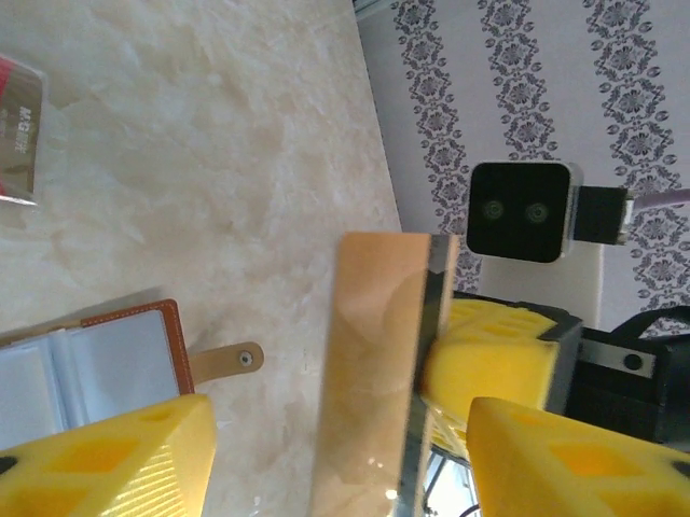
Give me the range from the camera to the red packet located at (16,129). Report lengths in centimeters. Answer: 21.8 centimeters
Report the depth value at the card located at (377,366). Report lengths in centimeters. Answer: 10.8 centimeters
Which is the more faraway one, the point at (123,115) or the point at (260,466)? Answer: The point at (260,466)
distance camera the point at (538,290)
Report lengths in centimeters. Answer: 18.4 centimeters
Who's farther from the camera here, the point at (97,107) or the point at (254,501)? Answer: The point at (254,501)
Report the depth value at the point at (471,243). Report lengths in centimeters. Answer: 19.2 centimeters
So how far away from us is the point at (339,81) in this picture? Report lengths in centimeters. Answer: 57.6 centimeters
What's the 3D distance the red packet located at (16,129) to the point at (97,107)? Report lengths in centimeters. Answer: 5.8 centimeters
